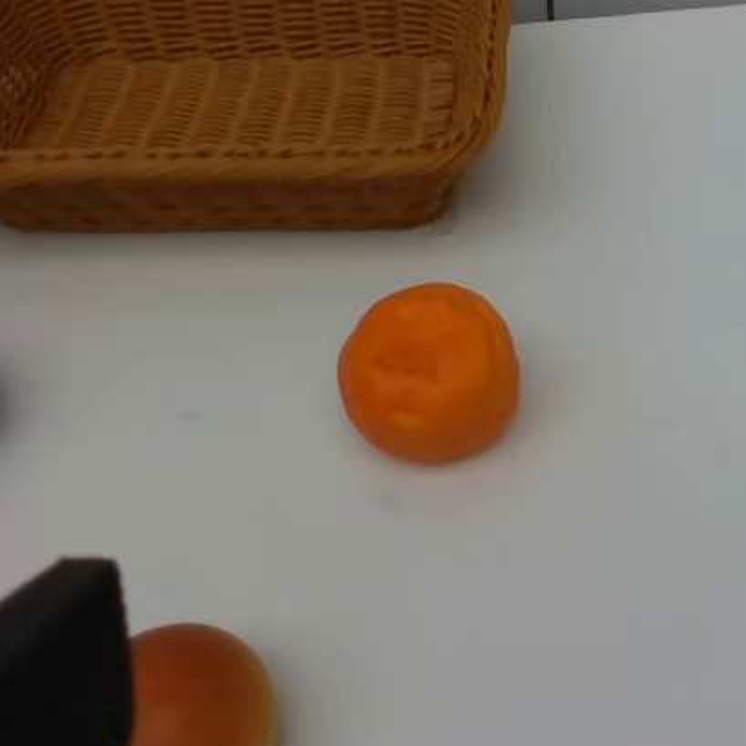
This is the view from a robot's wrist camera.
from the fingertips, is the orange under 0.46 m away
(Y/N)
Y.
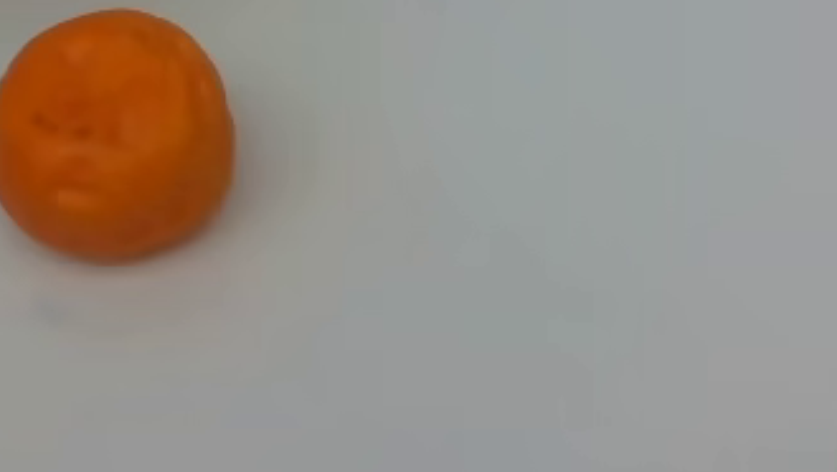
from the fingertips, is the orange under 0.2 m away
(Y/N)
N.
